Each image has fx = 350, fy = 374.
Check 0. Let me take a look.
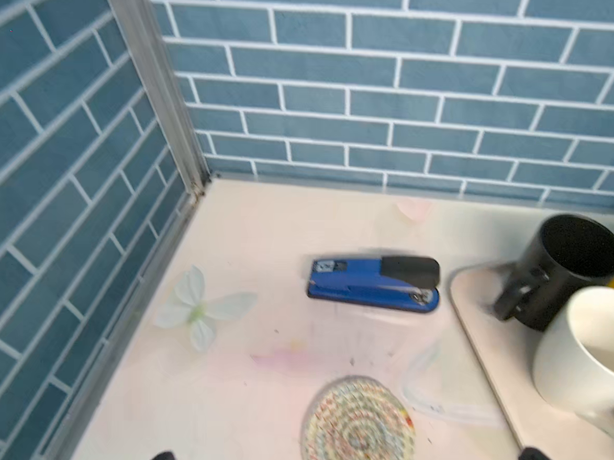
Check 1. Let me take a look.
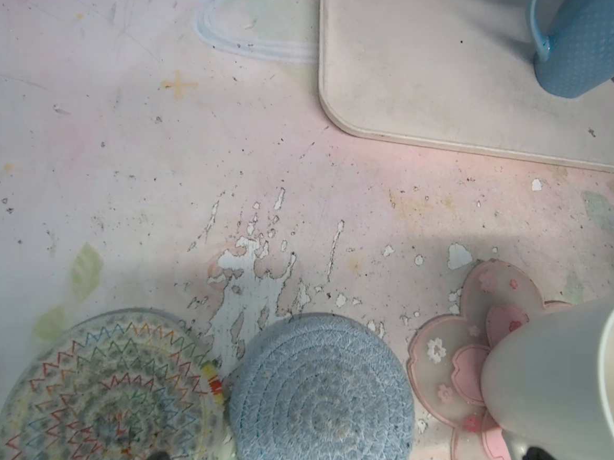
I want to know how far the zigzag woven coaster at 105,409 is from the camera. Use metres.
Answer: 0.189 meters
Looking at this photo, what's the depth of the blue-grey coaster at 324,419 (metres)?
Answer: 0.196 meters
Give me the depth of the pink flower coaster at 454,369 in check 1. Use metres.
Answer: 0.217 meters
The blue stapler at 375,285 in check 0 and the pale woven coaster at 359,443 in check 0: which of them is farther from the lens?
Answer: the blue stapler
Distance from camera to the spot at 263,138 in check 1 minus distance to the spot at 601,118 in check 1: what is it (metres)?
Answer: -0.052 meters
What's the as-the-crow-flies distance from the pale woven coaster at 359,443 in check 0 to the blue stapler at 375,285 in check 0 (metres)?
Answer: 0.150 meters
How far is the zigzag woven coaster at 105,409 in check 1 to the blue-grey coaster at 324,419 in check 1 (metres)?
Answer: 0.115 meters
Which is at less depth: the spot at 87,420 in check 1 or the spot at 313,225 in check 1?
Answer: the spot at 87,420 in check 1
